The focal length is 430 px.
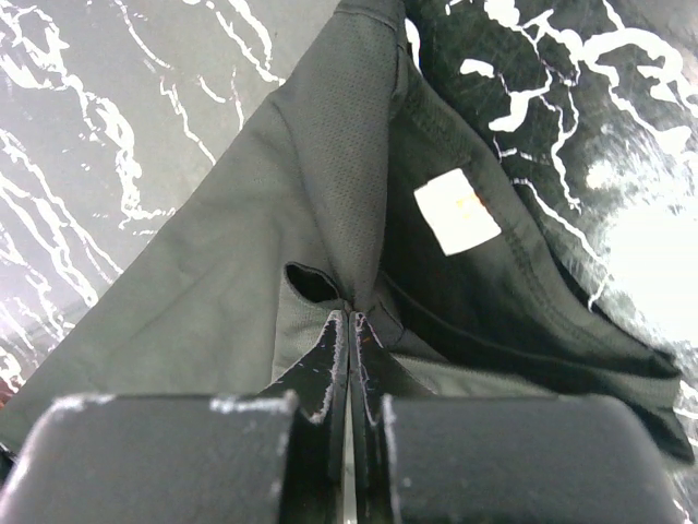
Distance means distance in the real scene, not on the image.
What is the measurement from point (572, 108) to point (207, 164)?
16.5 centimetres

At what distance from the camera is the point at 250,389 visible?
0.275 metres

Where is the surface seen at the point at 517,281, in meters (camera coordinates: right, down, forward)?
(0.067, 0.006, 0.173)

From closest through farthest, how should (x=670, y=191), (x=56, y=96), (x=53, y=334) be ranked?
(x=670, y=191) < (x=56, y=96) < (x=53, y=334)

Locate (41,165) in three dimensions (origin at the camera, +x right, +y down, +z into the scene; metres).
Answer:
(-0.200, -0.065, 0.271)

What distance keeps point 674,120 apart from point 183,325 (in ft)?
0.879

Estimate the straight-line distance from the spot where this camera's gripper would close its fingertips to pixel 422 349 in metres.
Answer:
0.062

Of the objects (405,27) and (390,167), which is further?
(390,167)

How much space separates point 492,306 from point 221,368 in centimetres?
18.1

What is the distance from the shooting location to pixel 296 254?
0.214m

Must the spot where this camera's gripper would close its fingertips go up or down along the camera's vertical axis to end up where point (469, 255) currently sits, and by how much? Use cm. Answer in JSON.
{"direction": "up", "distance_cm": 2.4}

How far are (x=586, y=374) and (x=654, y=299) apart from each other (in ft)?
0.130

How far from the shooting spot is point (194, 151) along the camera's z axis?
0.710ft

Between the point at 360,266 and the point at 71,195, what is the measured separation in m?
0.222

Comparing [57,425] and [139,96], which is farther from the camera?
[139,96]

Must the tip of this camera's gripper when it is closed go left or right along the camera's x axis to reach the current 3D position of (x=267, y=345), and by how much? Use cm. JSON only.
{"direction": "left", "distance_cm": 4.9}

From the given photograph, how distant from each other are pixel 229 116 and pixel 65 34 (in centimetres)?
10.6

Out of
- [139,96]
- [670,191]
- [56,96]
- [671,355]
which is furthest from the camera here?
[56,96]

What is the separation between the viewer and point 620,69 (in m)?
0.134

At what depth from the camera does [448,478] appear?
0.033 meters

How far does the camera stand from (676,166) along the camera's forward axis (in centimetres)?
13.8

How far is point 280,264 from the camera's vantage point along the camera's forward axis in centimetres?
22.2

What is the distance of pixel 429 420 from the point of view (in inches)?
1.45

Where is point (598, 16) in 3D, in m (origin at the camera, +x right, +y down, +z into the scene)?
(0.076, -0.077, 0.131)

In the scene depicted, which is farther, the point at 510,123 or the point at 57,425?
the point at 510,123

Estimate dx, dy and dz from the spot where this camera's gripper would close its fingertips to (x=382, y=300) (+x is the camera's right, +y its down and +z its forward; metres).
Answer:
(0.015, -0.004, 0.045)

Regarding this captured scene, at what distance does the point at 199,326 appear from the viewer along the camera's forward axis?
27.0 cm
